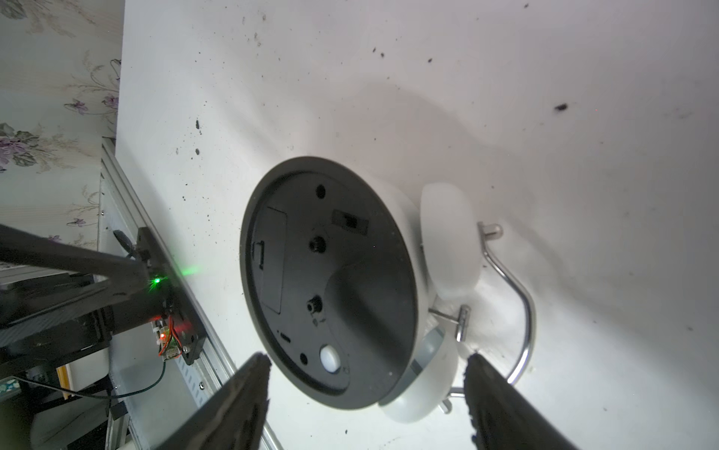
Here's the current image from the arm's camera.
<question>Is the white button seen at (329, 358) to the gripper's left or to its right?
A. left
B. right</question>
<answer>A</answer>
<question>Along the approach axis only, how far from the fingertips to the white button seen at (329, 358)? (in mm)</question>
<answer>22 mm</answer>
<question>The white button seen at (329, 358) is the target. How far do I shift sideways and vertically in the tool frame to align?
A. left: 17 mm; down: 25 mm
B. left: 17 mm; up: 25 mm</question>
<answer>A</answer>
